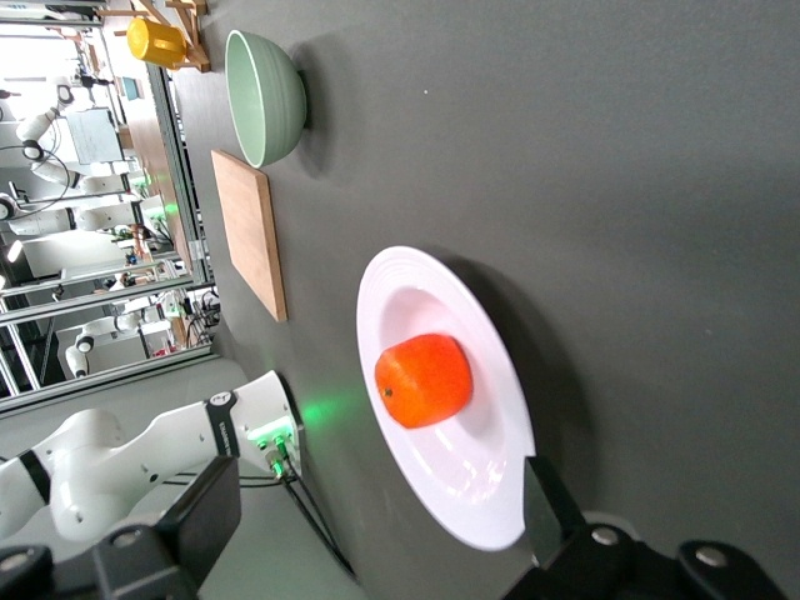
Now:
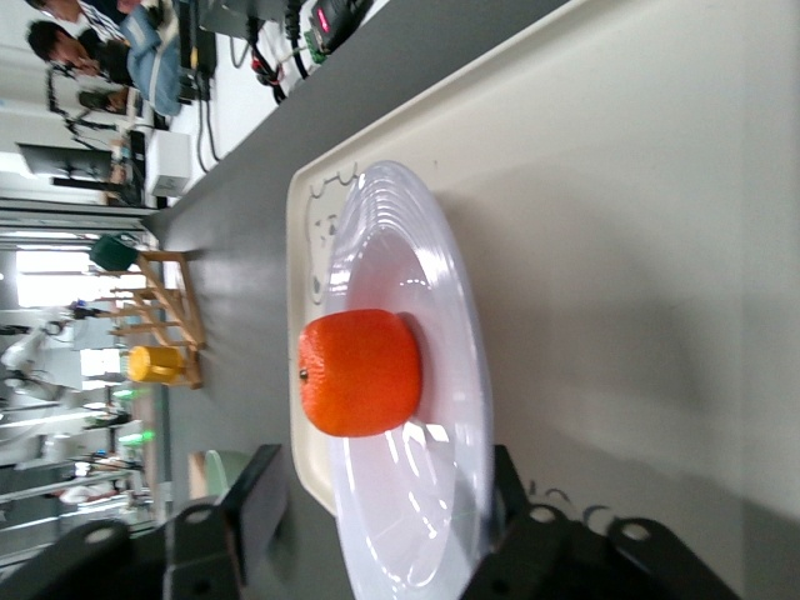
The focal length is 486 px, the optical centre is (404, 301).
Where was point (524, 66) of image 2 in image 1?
out of view
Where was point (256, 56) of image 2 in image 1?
out of view
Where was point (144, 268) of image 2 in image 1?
out of view
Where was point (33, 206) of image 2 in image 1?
out of view
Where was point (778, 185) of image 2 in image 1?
out of view
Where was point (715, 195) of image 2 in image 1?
out of view
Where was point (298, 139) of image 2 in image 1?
out of view
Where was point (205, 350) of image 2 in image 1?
[208, 10]
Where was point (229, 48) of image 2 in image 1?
out of view
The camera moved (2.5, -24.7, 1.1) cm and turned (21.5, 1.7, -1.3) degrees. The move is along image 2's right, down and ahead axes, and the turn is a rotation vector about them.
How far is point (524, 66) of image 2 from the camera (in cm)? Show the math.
Match in image 1: out of view, so can't triangulate
Depth ~ 20.2 cm
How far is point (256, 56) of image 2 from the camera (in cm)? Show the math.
Match in image 1: out of view, so can't triangulate
Depth ~ 49.5 cm
